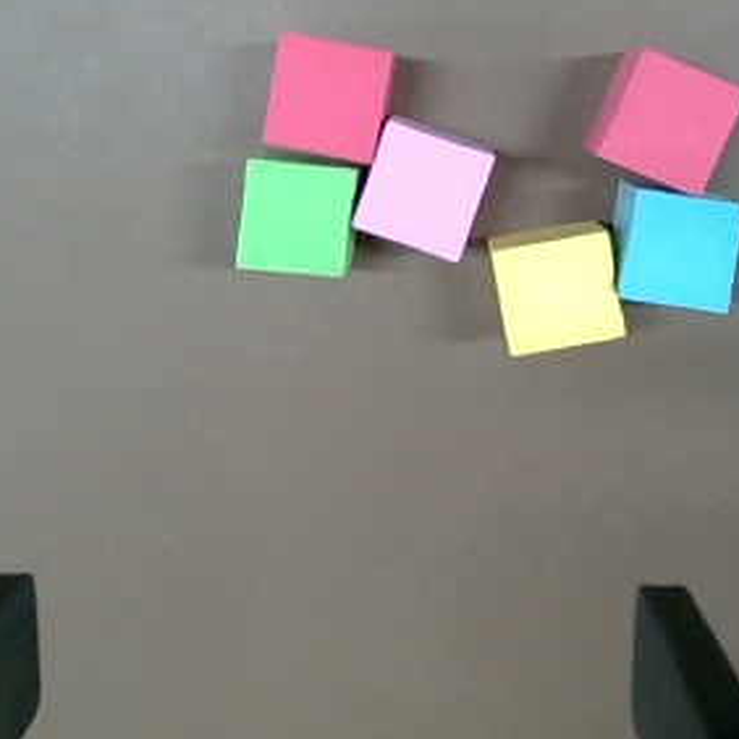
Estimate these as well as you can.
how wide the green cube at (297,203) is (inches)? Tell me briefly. The green cube at (297,203) has a width of 2.3 inches.
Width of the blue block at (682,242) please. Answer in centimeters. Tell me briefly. To grasp the blue block at (682,242), the gripper must open about 6.3 centimeters.
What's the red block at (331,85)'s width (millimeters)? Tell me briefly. The breadth of the red block at (331,85) is about 60 millimeters.
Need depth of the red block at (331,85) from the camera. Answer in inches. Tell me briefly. The red block at (331,85) has a depth from the camera of 21.1 inches.
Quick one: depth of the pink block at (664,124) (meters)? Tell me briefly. From the lens, the pink block at (664,124) is about 0.528 meters away.
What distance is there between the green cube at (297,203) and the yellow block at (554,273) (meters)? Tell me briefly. The distance from the green cube at (297,203) to the yellow block at (554,273) is 0.142 meters.
